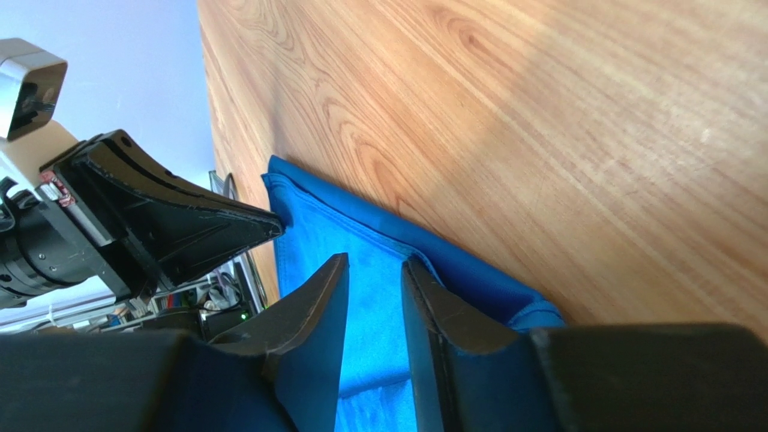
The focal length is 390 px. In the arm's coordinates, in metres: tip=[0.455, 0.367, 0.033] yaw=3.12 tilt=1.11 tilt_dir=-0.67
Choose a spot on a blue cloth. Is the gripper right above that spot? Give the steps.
Blue cloth: at (337, 224)
Going straight down, the gripper lands at: (395, 254)
Gap right in the picture ~ -0.057 m
Gap up in the picture ~ -0.004 m
Picture right, in the arm's axes = (cos(yaw), sin(yaw)) = (cos(3.12), sin(3.12)) = (-1.000, 0.022)
Picture up, in the arm's axes = (-sin(yaw), cos(yaw)) = (-0.022, -1.000)
Move = gap right * picture right + gap up * picture up = -0.057 * (-1.000, 0.022) + (-0.004) * (-0.022, -1.000) = (0.057, 0.003) m
Target = tip + move = (0.455, 0.367) + (0.057, 0.003) = (0.512, 0.370) m
Distance to move = sqrt(0.057**2 + 0.003**2) = 0.057 m
Lined up (within 0.02 m)? 0.057 >= 0.02, so no
